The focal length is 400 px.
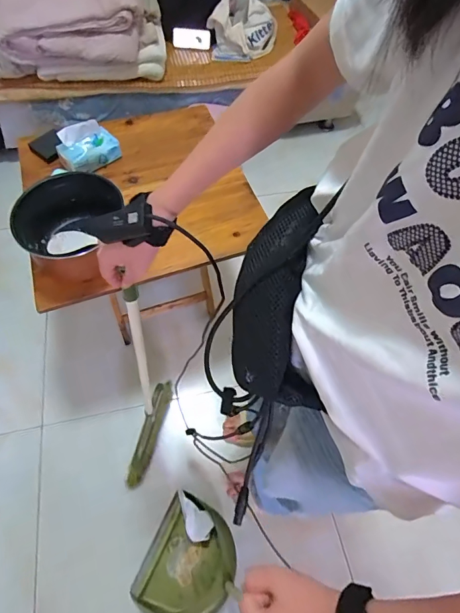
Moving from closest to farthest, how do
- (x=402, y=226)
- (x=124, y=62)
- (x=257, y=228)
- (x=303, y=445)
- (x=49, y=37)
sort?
(x=402, y=226), (x=303, y=445), (x=257, y=228), (x=49, y=37), (x=124, y=62)

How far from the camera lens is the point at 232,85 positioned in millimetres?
1586

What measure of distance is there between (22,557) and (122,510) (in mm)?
271

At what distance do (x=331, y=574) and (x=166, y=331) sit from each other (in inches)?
31.37

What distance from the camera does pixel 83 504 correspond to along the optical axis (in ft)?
4.11

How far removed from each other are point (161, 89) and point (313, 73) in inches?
56.88

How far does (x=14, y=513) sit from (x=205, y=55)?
184.2 centimetres

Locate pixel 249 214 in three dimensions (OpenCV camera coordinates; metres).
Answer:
(0.051, -0.246, 1.004)

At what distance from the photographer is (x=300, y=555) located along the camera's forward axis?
1.20 meters

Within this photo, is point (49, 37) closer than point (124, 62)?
Yes

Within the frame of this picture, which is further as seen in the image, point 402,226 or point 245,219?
point 245,219

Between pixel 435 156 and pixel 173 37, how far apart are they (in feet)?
5.99

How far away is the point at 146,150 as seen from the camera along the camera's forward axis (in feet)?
3.59

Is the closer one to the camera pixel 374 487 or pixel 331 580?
pixel 374 487

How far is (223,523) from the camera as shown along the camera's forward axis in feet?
3.86

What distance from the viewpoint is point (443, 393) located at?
0.25 meters

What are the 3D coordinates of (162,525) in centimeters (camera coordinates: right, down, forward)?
(-18.8, 58.5, 121.0)

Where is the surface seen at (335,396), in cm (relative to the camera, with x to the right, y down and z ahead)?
(9.0, 7.3, 36.3)

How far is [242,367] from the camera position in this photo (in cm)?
41.6

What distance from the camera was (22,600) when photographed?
1.15 metres

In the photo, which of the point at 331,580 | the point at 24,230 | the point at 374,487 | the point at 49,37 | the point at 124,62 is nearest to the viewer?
the point at 374,487

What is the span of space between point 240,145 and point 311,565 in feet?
3.82

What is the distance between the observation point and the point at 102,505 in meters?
1.26
